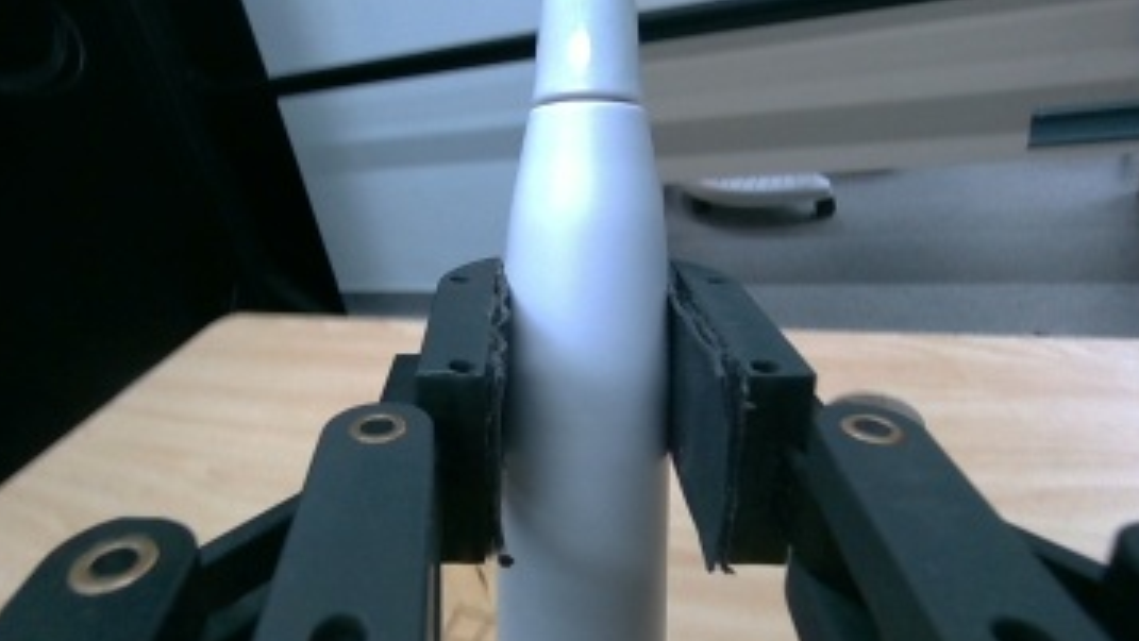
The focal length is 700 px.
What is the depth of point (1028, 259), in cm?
141.2
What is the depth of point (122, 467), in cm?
47.5
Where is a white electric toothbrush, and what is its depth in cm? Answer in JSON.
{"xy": [585, 253], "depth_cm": 9.2}
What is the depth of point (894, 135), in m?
1.21
